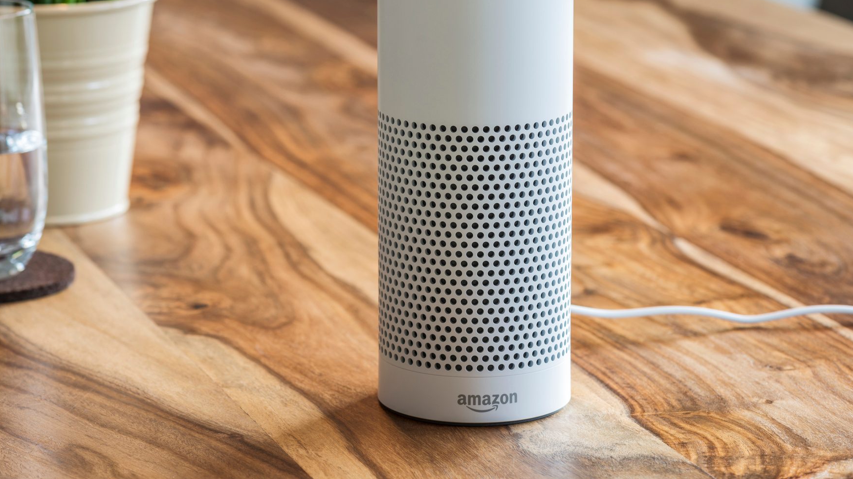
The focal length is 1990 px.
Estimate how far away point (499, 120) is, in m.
0.820
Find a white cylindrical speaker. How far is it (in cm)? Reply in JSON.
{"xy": [477, 134], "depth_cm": 82.0}
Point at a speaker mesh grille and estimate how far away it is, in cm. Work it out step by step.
Location: (474, 244)
Edges: (474, 126), (474, 374)
Apparent span = 374 - 126 = 248 px
Real span ≈ 10.4 cm
Depth = focal length · real span / apparent span = 1990 · 10.4 / 248 = 83.5 cm
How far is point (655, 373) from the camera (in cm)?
90.0
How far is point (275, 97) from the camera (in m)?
1.320
